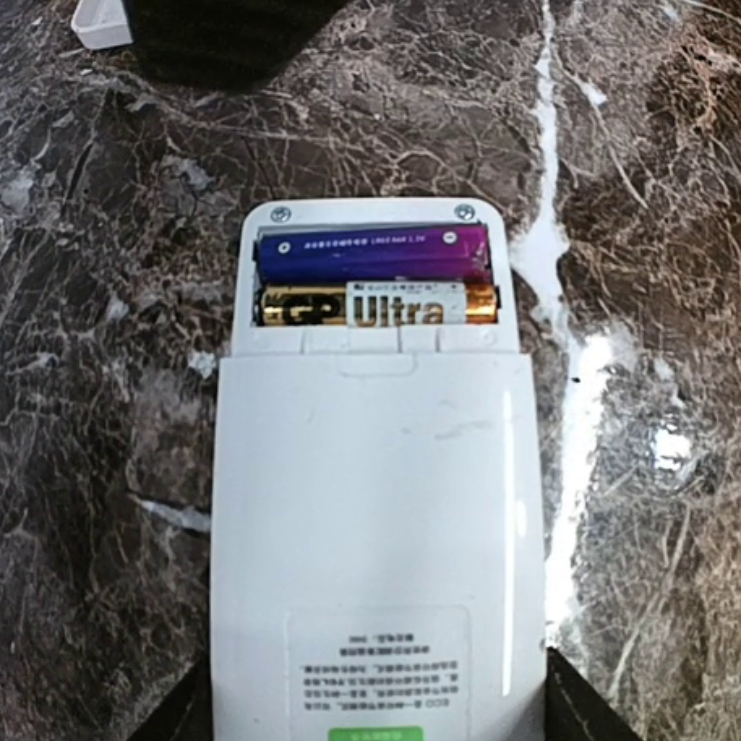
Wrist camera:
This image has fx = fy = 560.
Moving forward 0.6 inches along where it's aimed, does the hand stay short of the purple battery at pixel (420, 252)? Yes
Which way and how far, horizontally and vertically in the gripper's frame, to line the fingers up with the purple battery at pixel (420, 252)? 0.3 inches right; 2.7 inches up
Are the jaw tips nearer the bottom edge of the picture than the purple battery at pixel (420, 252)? Yes
